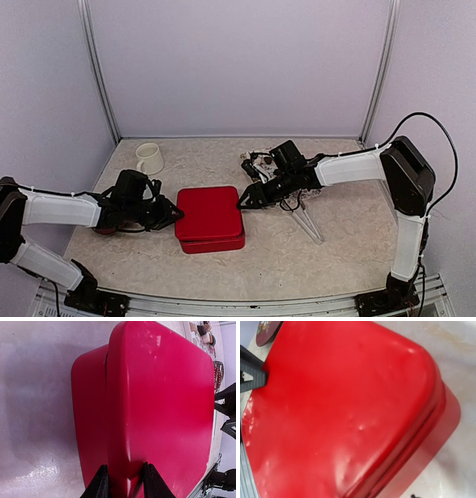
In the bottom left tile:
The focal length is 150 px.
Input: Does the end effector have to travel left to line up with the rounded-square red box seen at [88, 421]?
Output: yes
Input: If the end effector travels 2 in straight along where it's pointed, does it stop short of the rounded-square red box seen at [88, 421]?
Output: no
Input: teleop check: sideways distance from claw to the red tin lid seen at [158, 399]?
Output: 2.0 cm to the right
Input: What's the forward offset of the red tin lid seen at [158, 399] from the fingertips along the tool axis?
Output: 1.9 cm
